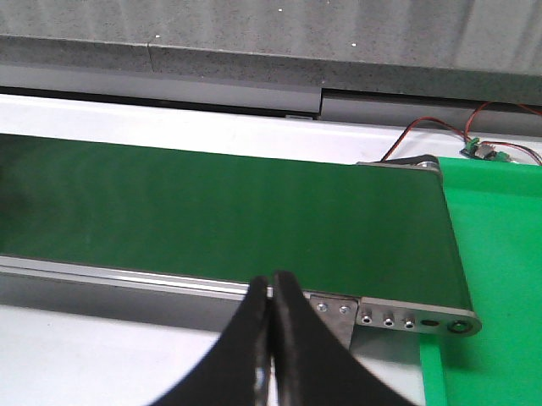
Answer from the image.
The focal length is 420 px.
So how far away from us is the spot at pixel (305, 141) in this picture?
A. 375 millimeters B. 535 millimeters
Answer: B. 535 millimeters
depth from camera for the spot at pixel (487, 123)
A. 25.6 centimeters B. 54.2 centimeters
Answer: B. 54.2 centimeters
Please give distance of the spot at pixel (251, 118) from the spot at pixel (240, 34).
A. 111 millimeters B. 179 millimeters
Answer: A. 111 millimeters
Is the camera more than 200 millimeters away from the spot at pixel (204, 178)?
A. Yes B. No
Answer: A. Yes
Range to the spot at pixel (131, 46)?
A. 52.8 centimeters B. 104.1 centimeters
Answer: A. 52.8 centimeters
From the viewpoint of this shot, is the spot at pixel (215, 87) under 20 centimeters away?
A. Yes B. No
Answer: B. No
